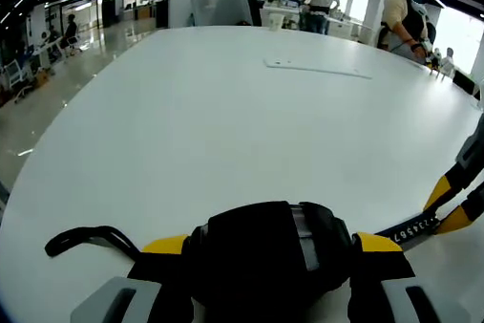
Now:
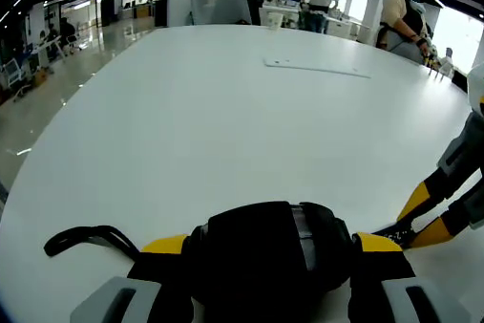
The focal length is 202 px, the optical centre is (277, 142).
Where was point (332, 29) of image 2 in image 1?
[333, 29]
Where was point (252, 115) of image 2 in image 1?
[253, 115]
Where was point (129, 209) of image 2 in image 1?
[130, 209]
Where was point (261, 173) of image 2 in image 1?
[262, 173]
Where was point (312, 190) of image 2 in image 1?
[315, 189]
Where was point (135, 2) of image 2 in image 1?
[136, 3]
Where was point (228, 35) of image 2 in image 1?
[229, 36]
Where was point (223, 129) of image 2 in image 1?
[225, 129]
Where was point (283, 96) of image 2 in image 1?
[284, 97]
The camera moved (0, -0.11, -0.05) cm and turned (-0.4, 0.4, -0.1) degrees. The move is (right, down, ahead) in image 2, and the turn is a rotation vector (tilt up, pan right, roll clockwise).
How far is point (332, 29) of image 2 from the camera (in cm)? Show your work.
Same point in image 1: (333, 29)
Lens distortion: too large to triangulate
Depth by eye ~ 313.7 cm
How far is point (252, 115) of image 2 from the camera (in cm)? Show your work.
Same point in image 1: (253, 115)
Lens distortion: small
With the camera's turn undone = (253, 115) rotated by (0.4, -0.4, 0.1) degrees = (252, 113)
Parallax in y = 113 - 115 = -2 px, too small to triangulate
Depth by eye ~ 28.1 cm
